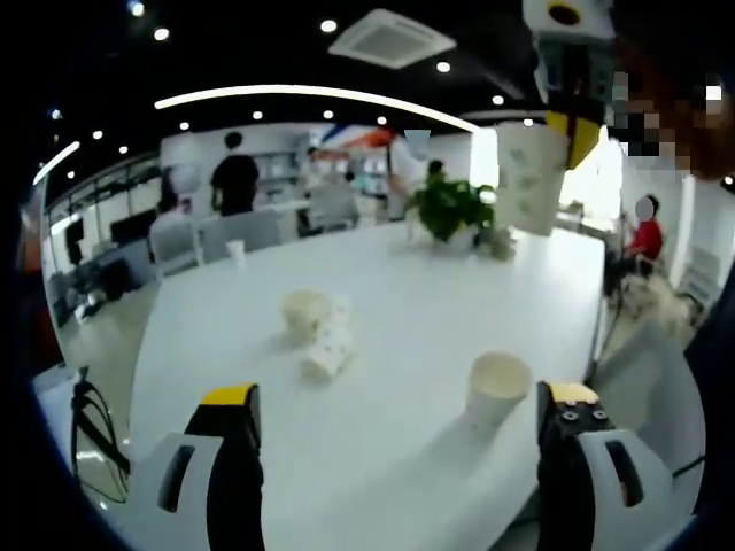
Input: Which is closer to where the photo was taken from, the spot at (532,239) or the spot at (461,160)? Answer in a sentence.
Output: Between the spot at (532,239) and the spot at (461,160), the one more in the foreground is the spot at (532,239).
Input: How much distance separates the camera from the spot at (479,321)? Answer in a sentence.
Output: Along the camera's viewing axis, the spot at (479,321) is 0.49 m out.
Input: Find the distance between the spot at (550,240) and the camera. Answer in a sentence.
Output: In camera coordinates, the spot at (550,240) has a depth of 1.21 m.
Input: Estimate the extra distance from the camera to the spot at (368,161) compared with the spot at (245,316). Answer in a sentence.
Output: In this image, the spot at (368,161) is behind the spot at (245,316) by roughly 4.48 m.
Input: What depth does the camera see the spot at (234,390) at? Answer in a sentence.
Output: In camera coordinates, the spot at (234,390) has a depth of 0.09 m.
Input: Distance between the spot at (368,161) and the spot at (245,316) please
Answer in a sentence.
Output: The distance separating the spot at (368,161) and the spot at (245,316) is roughly 5.26 m.
